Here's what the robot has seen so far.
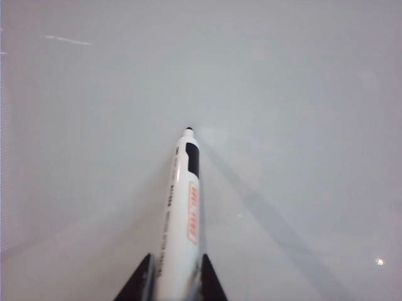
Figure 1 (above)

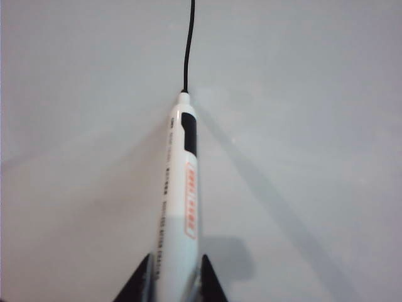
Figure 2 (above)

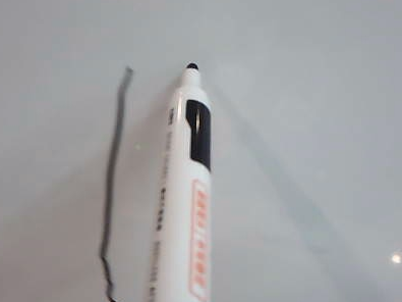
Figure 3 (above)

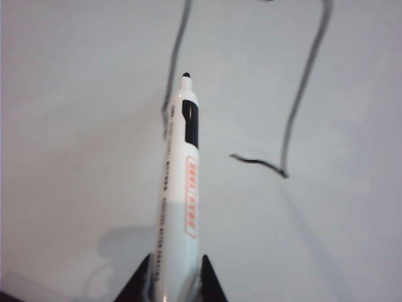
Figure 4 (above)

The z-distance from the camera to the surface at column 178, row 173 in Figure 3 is 122mm.
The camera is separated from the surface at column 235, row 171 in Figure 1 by 205mm.
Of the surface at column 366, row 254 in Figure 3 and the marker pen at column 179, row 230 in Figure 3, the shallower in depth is the marker pen at column 179, row 230 in Figure 3.
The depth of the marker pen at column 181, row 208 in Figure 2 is 110mm.
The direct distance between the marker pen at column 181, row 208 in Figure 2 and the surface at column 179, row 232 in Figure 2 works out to 11mm.
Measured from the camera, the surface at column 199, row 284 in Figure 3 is 101mm away.
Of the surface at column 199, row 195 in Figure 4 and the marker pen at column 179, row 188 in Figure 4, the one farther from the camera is the surface at column 199, row 195 in Figure 4.
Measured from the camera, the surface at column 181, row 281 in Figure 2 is 86mm away.
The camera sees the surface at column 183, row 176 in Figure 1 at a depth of 162mm.
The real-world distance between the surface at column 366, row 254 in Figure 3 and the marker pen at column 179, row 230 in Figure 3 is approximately 112mm.
